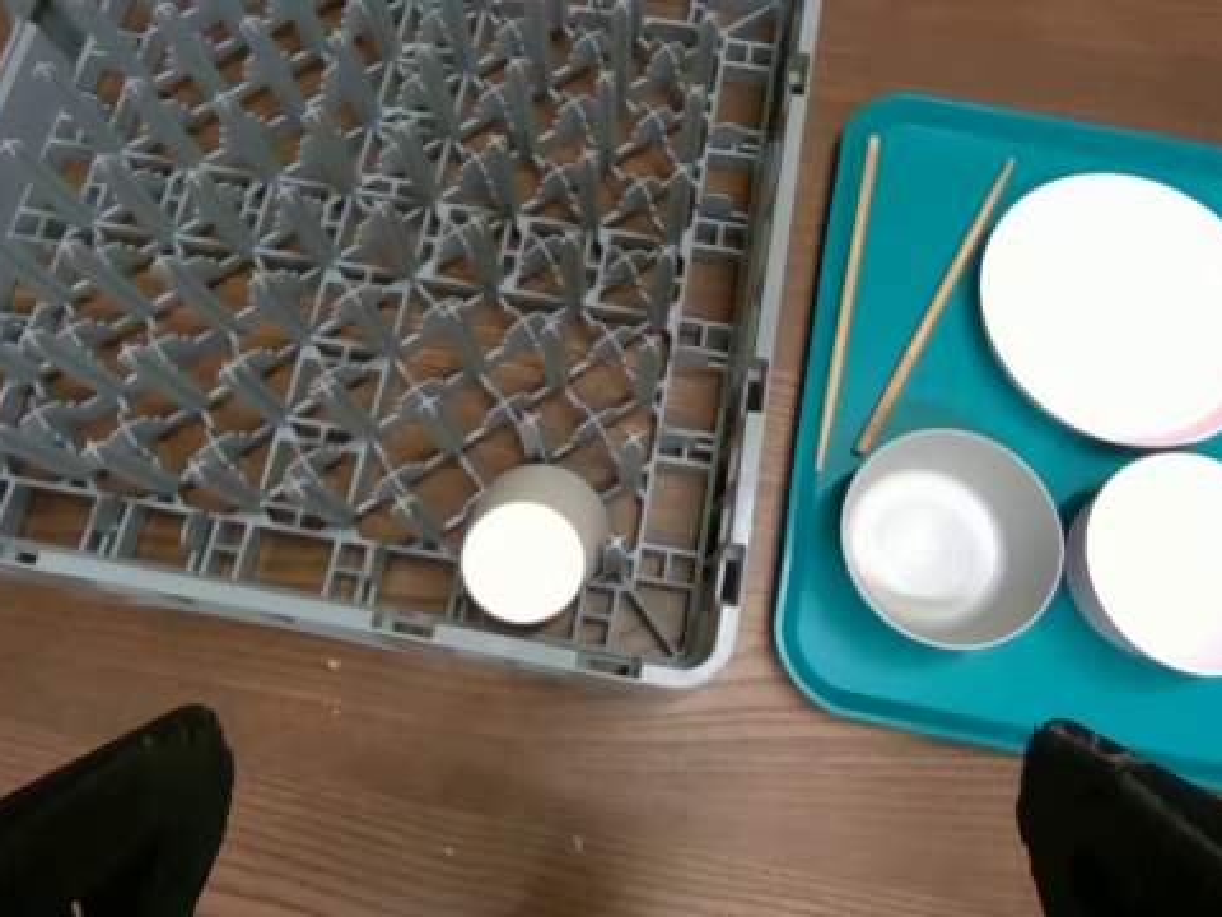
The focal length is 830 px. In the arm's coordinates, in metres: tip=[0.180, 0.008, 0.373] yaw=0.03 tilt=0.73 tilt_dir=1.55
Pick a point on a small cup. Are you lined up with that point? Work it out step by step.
Small cup: pixel (538, 526)
Spot straight below the gripper: (595, 707)
Offset right in the image ≈ -0.028 m
Offset up in the image ≈ 0.080 m
Image right, in the arm's axes = (cos(yaw), sin(yaw)) = (cos(0.03), sin(0.03)) = (1.000, 0.030)
Image up, in the arm's axes = (-sin(yaw), cos(yaw)) = (-0.030, 1.000)
Move = offset right × image right + offset up × image up = -0.028 × (1.000, 0.030) + 0.080 × (-0.030, 1.000) = (-0.030, 0.079) m
Target = tip + move = (0.180, 0.008) + (-0.030, 0.079) = (0.150, 0.087) m
Length of the move = √((-0.030)² + 0.079²) = 0.085 m
Lined up (within 0.02 m)? 0.085 ≥ 0.02, so no
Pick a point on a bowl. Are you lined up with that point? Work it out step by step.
Bowl: pixel (950, 526)
Spot straight below the gripper: (595, 707)
Offset right in the image ≈ 0.207 m
Offset up in the image ≈ 0.104 m
Image right, in the arm's axes = (cos(yaw), sin(yaw)) = (cos(0.03), sin(0.03)) = (1.000, 0.030)
Image up, in the arm's axes = (-sin(yaw), cos(yaw)) = (-0.030, 1.000)
Move = offset right × image right + offset up × image up = 0.207 × (1.000, 0.030) + 0.104 × (-0.030, 1.000) = (0.204, 0.110) m
Target = tip + move = (0.180, 0.008) + (0.204, 0.110) = (0.384, 0.118) m
Length of the move = √(0.204² + 0.110²) = 0.232 m
Lined up (within 0.02 m)? 0.232 ≥ 0.02, so no
